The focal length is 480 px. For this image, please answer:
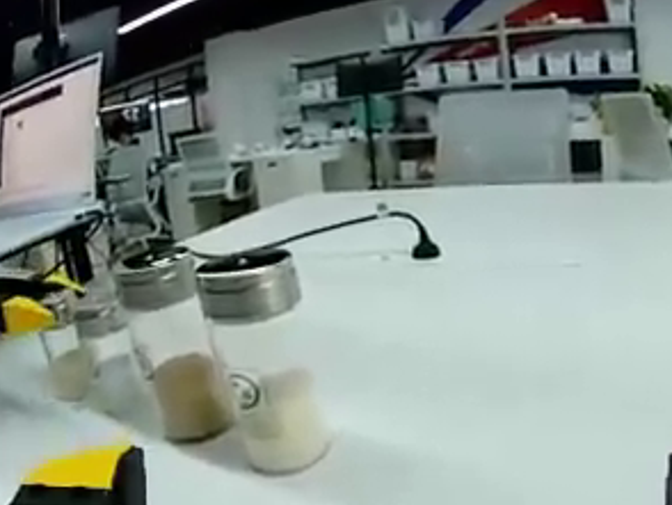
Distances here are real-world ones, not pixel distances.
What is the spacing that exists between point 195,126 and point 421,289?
6.062m

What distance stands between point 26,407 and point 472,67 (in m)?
5.313

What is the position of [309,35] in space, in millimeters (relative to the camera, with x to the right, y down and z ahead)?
(-391, -2681, 5570)

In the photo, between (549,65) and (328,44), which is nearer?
(549,65)

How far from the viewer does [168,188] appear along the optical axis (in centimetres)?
419.4

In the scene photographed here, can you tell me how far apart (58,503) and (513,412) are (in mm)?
278

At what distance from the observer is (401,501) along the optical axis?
0.753 feet

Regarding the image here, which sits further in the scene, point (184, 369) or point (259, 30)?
point (259, 30)

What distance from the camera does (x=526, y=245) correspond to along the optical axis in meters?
0.630

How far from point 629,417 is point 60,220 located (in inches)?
28.65

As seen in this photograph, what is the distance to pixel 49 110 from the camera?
0.719 metres

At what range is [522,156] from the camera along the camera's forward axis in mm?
1440

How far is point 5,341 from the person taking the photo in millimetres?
525

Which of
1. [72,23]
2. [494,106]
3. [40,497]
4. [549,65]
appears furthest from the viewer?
[549,65]

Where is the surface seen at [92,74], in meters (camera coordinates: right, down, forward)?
(-0.409, -0.282, 0.681)

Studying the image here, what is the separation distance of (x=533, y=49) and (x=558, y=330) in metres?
5.041

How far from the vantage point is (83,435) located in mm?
320

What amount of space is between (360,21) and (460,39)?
1.284 meters

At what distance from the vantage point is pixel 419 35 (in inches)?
198.99

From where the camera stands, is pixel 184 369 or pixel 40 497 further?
pixel 184 369

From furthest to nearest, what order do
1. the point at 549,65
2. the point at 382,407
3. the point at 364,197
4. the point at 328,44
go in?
1. the point at 328,44
2. the point at 549,65
3. the point at 364,197
4. the point at 382,407

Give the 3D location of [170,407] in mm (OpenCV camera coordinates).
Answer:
(-115, 104, 303)

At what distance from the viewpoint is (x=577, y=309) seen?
1.348 feet
